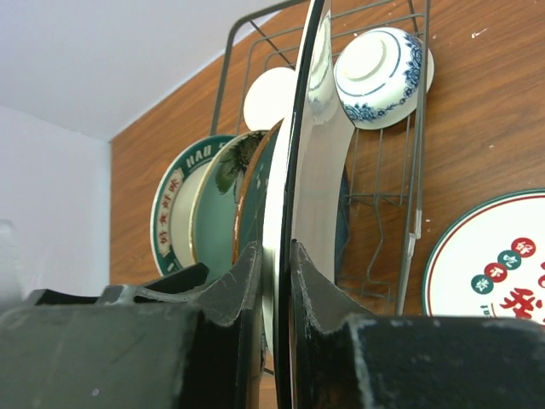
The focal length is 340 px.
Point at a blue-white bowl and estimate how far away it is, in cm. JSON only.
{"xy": [377, 68], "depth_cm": 34.4}
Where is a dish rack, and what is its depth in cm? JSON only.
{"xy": [385, 159], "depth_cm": 40.4}
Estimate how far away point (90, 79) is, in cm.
64.4
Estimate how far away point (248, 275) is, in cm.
10.3
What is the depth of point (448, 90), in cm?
37.4
